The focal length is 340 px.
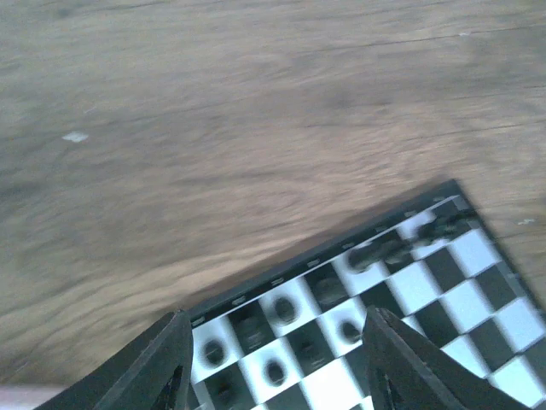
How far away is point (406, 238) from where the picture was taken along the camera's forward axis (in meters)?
0.274

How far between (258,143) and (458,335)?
0.743 ft

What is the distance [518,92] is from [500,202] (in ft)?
0.460

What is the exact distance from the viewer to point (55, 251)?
0.257 m

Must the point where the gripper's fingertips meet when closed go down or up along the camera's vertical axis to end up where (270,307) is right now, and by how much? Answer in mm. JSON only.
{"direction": "down", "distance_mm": 38}

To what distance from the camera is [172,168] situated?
29.0 cm

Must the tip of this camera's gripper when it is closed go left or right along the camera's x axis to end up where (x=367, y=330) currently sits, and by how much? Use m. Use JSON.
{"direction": "right", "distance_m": 0.024}

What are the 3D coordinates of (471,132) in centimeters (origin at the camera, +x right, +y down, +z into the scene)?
(19.9, -7.6, 33.7)

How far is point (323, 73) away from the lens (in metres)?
0.342

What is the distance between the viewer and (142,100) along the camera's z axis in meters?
0.308

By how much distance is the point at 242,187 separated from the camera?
0.955 ft

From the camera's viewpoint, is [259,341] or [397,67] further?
[397,67]

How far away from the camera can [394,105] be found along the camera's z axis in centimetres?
33.8

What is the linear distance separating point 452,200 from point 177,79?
276 mm

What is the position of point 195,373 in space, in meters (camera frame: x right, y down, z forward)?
(-0.055, 0.113, 0.226)

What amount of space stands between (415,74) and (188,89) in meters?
0.236

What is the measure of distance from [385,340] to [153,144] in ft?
0.889

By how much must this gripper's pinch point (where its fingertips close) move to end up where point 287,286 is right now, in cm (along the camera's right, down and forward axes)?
(0.7, 2.4, 15.6)

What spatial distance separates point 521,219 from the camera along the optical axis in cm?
31.1

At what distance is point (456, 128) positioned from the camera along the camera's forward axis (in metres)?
0.337

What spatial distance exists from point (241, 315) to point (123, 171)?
158 mm

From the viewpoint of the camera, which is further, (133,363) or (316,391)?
(316,391)

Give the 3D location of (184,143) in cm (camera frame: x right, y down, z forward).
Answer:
(-8.2, -5.7, 29.9)

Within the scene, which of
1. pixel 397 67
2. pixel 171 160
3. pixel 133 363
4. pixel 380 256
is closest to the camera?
pixel 133 363

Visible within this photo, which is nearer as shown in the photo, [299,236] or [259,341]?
[259,341]

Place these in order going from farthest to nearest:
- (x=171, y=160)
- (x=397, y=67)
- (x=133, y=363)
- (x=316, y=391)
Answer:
(x=397, y=67) > (x=171, y=160) > (x=316, y=391) > (x=133, y=363)

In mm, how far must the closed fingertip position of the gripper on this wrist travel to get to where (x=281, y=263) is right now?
162
